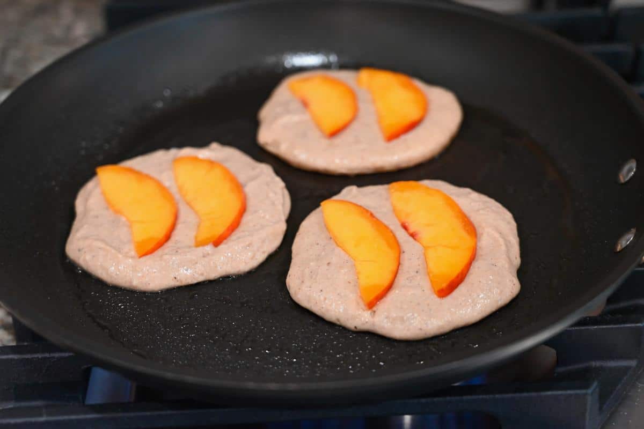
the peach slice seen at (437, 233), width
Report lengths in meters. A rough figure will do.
Around 0.02 meters across.

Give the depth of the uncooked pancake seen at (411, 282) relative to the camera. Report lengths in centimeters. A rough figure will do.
It's about 43 centimeters away.

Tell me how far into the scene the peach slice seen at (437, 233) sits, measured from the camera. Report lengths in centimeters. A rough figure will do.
About 44 centimeters.

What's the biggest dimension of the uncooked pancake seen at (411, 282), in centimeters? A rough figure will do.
About 10 centimeters.

